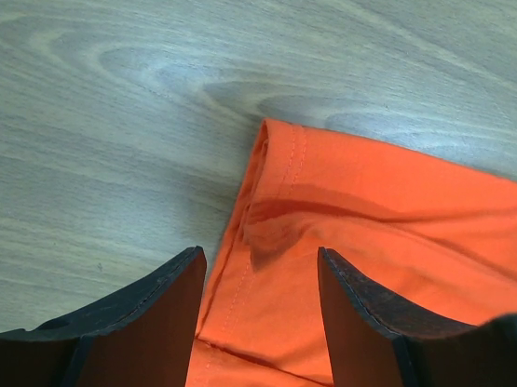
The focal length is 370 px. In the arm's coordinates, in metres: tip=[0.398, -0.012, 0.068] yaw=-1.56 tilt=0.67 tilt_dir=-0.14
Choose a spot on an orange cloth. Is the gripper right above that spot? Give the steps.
Orange cloth: pixel (469, 243)
Spot straight below the gripper: (253, 227)
Offset right in the image ≈ 0.126 m
Offset up in the image ≈ -0.015 m
Image right, in the arm's axes = (cos(yaw), sin(yaw)) = (cos(-1.56), sin(-1.56)) = (0.011, -1.000)
Image up, in the arm's axes = (-sin(yaw), cos(yaw)) = (1.000, 0.011)
Move = offset right · image right + offset up · image up = 0.126 · (0.011, -1.000) + (-0.015) · (1.000, 0.011) = (-0.014, -0.126) m
Target = tip + move = (0.398, -0.012) + (-0.014, -0.126) = (0.384, -0.138) m
Distance to move = √((-0.014)² + (-0.126)²) = 0.127 m
Lined up (within 0.02 m)? 0.127 ≥ 0.02, so no
